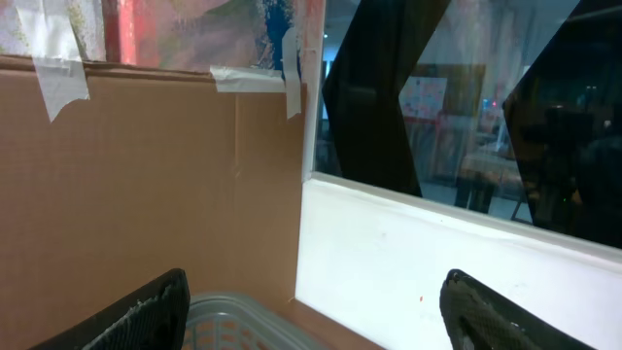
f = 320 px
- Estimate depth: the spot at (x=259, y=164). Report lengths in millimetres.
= 693
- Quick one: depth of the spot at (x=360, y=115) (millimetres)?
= 756
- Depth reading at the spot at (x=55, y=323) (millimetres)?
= 442
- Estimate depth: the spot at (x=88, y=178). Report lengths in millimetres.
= 436
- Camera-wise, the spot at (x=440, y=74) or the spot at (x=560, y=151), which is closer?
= spot at (x=560, y=151)
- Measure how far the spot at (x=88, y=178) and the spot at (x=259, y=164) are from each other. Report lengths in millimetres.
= 325
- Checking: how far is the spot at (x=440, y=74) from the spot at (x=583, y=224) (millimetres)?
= 363
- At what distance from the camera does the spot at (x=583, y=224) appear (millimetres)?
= 528
